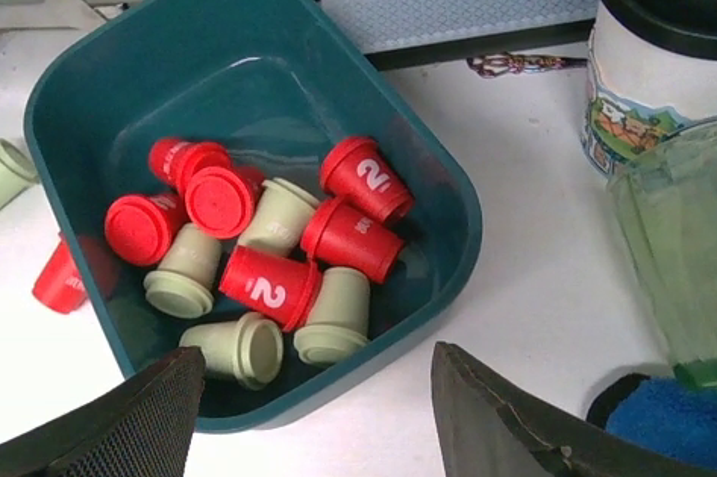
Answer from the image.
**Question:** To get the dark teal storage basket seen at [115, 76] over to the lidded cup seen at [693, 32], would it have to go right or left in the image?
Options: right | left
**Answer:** right

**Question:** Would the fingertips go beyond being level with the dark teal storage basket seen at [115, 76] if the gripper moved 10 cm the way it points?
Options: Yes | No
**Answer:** No

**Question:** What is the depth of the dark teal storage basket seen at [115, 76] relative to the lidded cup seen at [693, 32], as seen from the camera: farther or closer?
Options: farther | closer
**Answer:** farther

